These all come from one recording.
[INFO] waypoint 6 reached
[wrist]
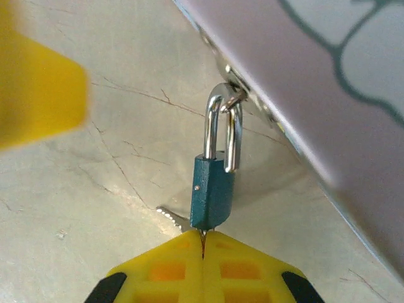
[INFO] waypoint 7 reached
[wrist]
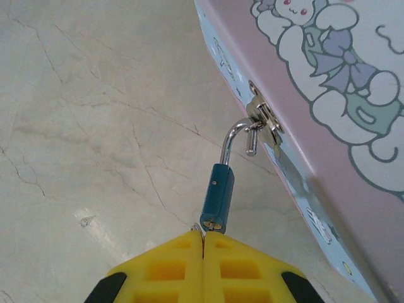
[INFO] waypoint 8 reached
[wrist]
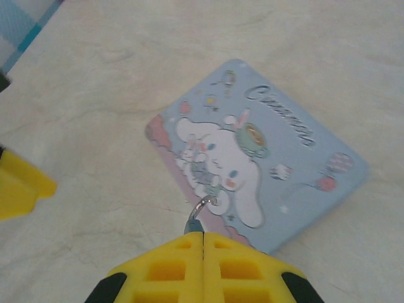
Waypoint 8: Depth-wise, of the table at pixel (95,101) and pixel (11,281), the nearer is pixel (11,281).
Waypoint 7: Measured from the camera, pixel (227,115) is 156 mm away.
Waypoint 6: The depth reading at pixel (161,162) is 117 mm.
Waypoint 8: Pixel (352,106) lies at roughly 280 mm from the camera.
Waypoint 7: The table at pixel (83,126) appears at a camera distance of 174 mm.
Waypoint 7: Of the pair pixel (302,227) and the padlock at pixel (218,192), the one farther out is pixel (302,227).
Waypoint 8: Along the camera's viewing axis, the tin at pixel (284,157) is 205 mm out.
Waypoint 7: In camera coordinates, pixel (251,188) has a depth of 145 mm.
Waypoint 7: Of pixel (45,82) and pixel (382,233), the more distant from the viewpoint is pixel (45,82).
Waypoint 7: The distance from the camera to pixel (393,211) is 61 mm.
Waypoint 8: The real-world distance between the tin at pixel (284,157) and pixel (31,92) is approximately 523 mm.
